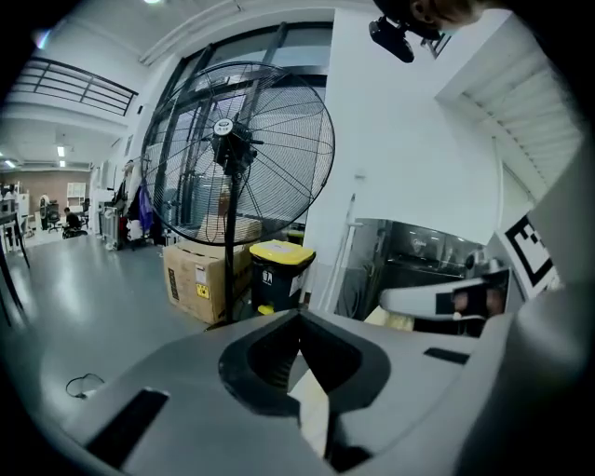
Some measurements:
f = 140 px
[request] How far off is the spot at pixel (319,210) from whoever took this picture?
[A] 111.8 cm
[B] 235.2 cm
[reply] [A]
[request] The spot at pixel (317,236) and the spot at pixel (358,129): distance?
[A] 161.9 cm
[B] 99.3 cm
[reply] [B]
[request] The spot at pixel (358,224) vs the spot at pixel (358,129): is the first one farther from the camera?
[A] Yes
[B] No
[reply] [B]
[request] Looking at this photo, what's the depth of the spot at pixel (317,236)?
[A] 706.8 cm
[B] 114.7 cm
[C] 210.3 cm
[D] 385.5 cm
[reply] [B]
[request] Could you work out the distance between the spot at pixel (248,284) and the spot at pixel (319,210)?
[A] 27.8 cm
[B] 51.0 cm
[C] 93.7 cm
[reply] [C]
[request] Depth of the spot at pixel (248,284) from the viewer?
[A] 64.6 cm
[B] 33.4 cm
[C] 124.8 cm
[reply] [C]
